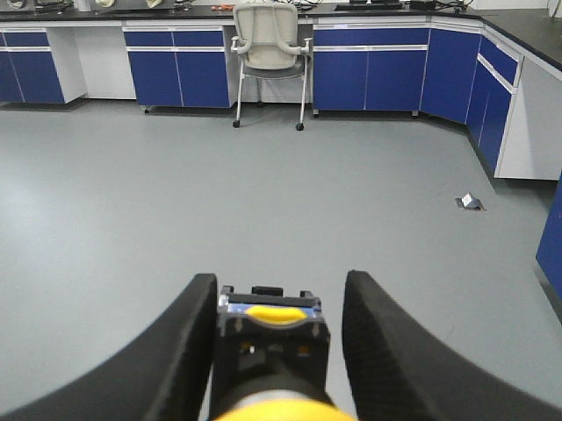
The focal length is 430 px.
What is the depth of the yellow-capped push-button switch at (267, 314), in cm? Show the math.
Physical span ≈ 1.6 cm
Edges: (246, 313), (306, 317)
Span in the image = √((306 − 246)² + (317 − 313)²) = 60 px
Depth = focal length × physical span ÷ span in the image = 430 × 1.6 ÷ 60 = 11.5 cm
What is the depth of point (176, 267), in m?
1.80
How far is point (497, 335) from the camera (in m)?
1.43
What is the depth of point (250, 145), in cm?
297.7
